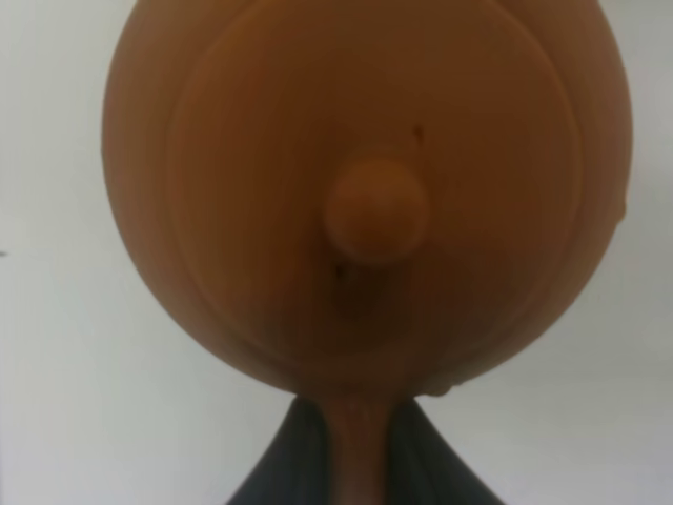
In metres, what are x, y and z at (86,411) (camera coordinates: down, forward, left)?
(0.068, 0.271, 0.105)

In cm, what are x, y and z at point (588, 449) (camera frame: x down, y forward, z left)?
(5.9, 19.2, -7.5)

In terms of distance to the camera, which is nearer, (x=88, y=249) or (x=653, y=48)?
(x=653, y=48)

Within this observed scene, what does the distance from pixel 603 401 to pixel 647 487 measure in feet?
0.096

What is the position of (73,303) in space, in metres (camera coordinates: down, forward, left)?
(0.021, 0.261, 0.106)

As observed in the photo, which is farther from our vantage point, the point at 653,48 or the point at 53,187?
the point at 53,187

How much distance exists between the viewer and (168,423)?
252 mm

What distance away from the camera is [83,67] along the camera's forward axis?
21.9cm

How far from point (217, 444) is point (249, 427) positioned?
0.76 inches

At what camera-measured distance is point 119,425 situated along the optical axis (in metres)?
0.265

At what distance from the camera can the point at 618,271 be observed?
0.169m

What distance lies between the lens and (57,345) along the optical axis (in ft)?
0.889

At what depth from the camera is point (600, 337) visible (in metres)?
0.178

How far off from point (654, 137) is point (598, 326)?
53 millimetres

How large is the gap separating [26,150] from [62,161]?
0.65 inches

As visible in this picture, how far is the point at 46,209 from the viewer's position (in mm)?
250

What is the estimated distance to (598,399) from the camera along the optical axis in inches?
7.28

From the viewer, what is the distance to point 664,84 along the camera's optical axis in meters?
0.149

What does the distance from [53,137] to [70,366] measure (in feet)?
0.317

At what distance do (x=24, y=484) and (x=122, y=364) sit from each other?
11.4cm

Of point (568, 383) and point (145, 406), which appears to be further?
point (145, 406)
